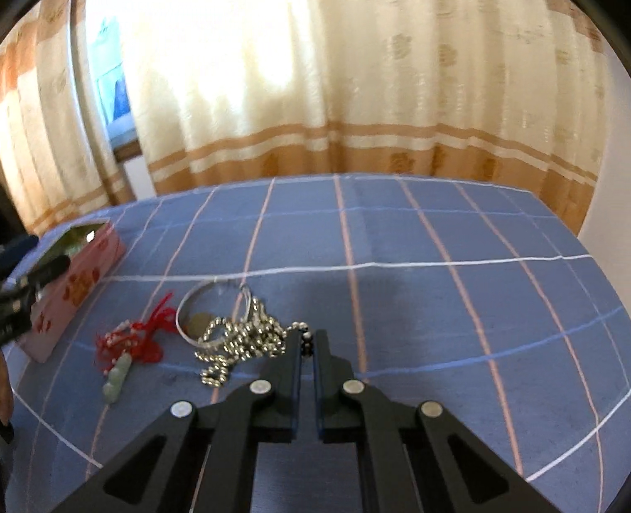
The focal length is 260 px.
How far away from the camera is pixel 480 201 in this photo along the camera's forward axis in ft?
0.972

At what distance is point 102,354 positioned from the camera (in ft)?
0.488

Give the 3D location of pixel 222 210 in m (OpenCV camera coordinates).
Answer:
(-0.117, -0.059, 0.307)

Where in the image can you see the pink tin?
[75,280]

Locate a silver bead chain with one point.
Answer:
(238, 341)

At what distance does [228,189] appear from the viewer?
1.157 feet

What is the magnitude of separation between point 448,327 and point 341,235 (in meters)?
0.132

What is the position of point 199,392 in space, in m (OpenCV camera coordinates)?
(-0.073, 0.086, 0.133)

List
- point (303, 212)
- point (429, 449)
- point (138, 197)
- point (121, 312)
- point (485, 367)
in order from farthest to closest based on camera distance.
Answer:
point (138, 197), point (303, 212), point (121, 312), point (485, 367), point (429, 449)

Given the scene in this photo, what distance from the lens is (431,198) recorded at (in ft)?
0.989

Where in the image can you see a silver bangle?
[205, 308]

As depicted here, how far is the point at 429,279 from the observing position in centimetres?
19.5

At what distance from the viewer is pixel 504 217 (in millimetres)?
267

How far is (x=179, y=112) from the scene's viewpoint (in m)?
0.512

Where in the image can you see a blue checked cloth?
[435,238]

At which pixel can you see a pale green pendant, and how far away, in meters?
(118, 373), 0.133 meters

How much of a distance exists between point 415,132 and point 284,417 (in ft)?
2.282

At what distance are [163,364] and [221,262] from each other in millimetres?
112

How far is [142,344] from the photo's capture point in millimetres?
155

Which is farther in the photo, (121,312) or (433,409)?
(121,312)

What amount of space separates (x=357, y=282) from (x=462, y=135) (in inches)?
28.85

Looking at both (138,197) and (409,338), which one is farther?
(138,197)
